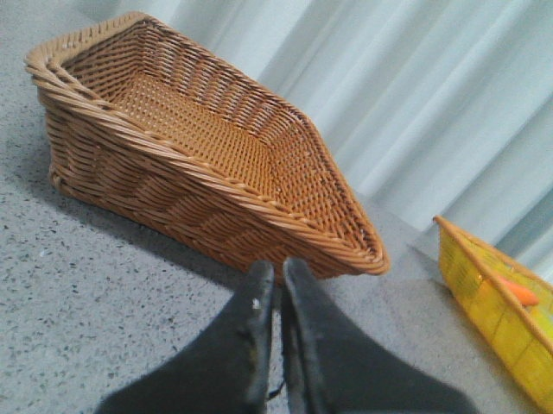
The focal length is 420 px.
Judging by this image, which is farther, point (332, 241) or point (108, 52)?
point (108, 52)

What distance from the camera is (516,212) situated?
0.80 m

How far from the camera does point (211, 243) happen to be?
265 millimetres

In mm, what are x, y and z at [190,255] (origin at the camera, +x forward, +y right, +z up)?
(267, -54, -41)

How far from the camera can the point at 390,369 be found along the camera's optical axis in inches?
2.45

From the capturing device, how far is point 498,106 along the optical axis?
0.72 meters

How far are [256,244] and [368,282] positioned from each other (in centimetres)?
19.4

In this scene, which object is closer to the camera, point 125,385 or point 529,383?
point 125,385

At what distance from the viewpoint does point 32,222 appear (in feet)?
0.69

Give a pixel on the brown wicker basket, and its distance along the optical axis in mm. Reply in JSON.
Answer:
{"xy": [199, 139], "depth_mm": 406}

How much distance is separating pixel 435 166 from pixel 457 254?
28.5cm

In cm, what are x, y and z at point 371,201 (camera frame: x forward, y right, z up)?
(72.7, 16.2, -2.0)

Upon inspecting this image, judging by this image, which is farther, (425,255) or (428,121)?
(428,121)

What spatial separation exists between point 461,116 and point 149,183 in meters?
0.66

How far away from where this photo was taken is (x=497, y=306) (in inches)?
17.40

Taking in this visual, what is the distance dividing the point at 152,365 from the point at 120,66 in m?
0.27

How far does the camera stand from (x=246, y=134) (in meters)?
0.52

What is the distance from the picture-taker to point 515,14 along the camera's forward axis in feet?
2.07
